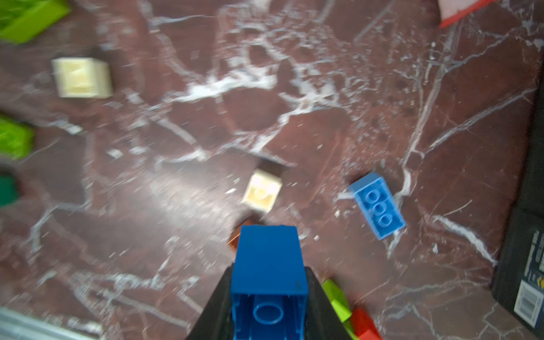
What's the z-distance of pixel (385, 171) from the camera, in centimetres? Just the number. 22.5
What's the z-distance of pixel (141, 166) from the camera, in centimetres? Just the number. 23.2
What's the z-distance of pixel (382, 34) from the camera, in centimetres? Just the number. 19.1
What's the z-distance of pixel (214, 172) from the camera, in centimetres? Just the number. 23.1
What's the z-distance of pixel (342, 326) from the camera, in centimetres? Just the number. 6.1
